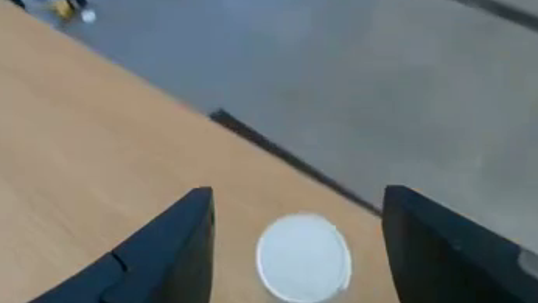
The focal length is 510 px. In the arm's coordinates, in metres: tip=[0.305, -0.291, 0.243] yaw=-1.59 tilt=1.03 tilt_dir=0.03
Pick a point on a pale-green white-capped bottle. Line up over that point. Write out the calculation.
Pale-green white-capped bottle: at (302, 272)
Where the gripper would land: (308, 274)
Offset right in the image ≈ -0.001 m
Offset up in the image ≈ 0.000 m
Image right, in the arm's axes = (cos(yaw), sin(yaw)) = (cos(-1.59), sin(-1.59)) = (-0.019, -1.000)
Image up, in the arm's axes = (-sin(yaw), cos(yaw)) = (1.000, -0.019)
Move = offset right · image right + offset up · image up = -0.001 · (-0.019, -1.000) + 0.000 · (1.000, -0.019) = (0.000, 0.001) m
New position = tip + move = (0.305, -0.291) + (0.000, 0.001) = (0.305, -0.290) m
Length of the move = √(0.000² + 0.001²) = 0.001 m
Lined up already (within 0.02 m)? 0.001 < 0.02, so yes
